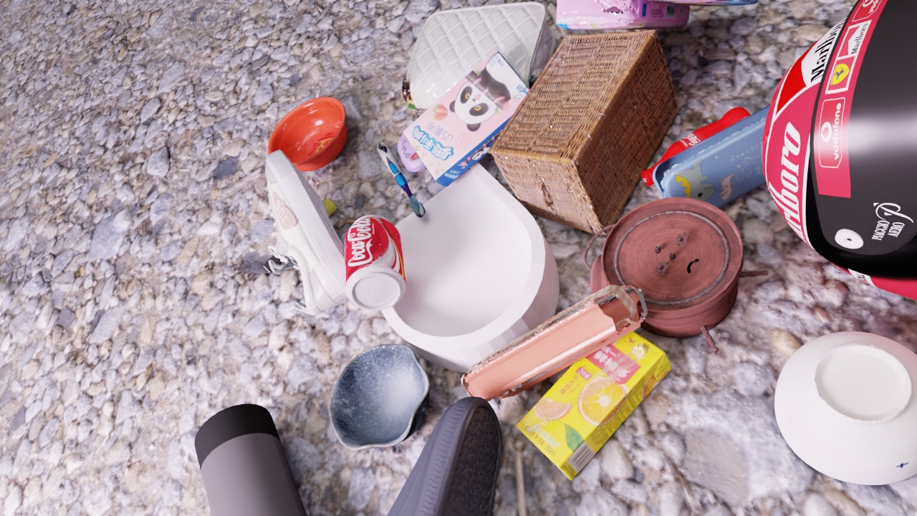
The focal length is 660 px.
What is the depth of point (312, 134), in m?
0.93
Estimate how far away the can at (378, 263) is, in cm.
72.2
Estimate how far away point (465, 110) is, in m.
0.78
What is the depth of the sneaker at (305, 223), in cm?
81.4
